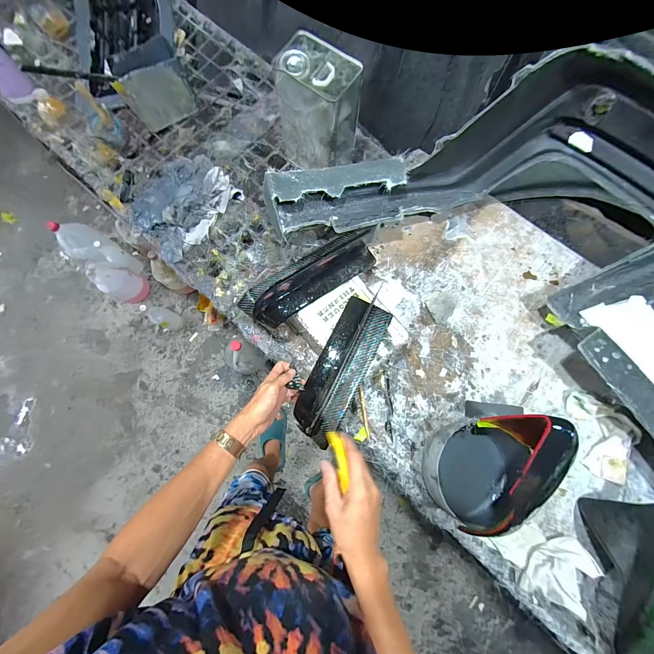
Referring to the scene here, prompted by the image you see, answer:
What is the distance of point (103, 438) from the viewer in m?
1.305

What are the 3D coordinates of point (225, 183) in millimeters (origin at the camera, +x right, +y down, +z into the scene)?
(-257, -364, 737)

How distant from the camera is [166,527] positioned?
1.194 ft

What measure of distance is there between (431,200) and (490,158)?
5.52 inches

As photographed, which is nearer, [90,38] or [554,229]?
[90,38]

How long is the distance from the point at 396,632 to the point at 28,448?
1709 millimetres

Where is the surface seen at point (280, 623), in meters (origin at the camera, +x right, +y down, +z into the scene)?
(-0.047, 0.300, 0.294)

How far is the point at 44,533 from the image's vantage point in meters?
1.225

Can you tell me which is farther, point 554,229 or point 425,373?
point 554,229

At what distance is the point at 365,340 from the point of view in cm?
54.9

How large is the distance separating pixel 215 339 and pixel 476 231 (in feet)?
3.799

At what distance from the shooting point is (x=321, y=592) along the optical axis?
0.366 metres

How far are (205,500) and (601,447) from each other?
0.742 metres

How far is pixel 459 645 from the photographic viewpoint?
1.076 metres

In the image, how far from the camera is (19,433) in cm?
130.6

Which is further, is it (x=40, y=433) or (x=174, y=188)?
(x=40, y=433)

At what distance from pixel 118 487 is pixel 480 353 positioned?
1497mm

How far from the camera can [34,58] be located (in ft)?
2.850

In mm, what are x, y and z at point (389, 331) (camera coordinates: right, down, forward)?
(124, 9, 571)

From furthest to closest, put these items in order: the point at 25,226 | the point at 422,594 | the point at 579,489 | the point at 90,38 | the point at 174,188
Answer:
1. the point at 25,226
2. the point at 422,594
3. the point at 90,38
4. the point at 174,188
5. the point at 579,489

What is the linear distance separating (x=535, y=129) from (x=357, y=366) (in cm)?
59.3

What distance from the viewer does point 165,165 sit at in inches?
29.59

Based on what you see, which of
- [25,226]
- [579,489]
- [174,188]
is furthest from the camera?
[25,226]
